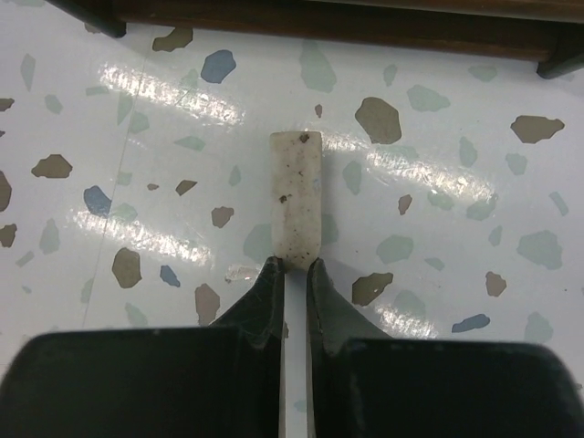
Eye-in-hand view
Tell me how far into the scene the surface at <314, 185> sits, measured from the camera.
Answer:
Approximately 0.140 metres
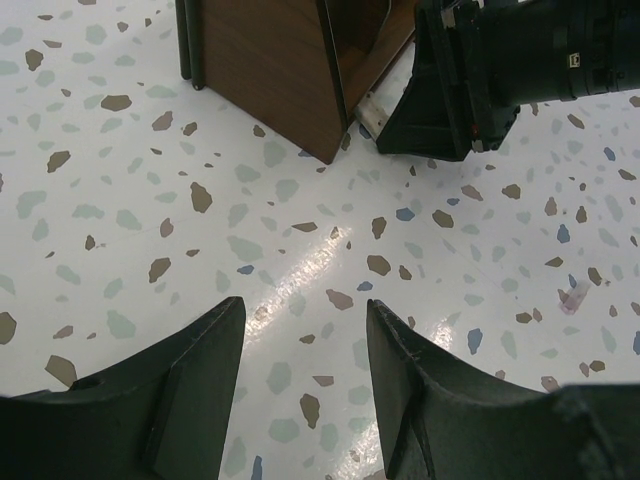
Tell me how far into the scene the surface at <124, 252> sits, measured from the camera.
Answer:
Approximately 0.257 metres
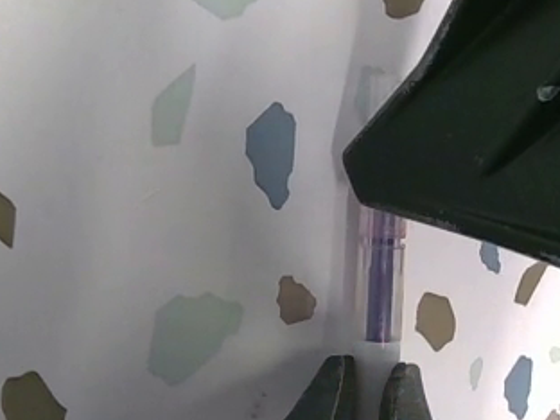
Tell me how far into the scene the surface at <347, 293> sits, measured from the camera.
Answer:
Approximately 0.151 metres
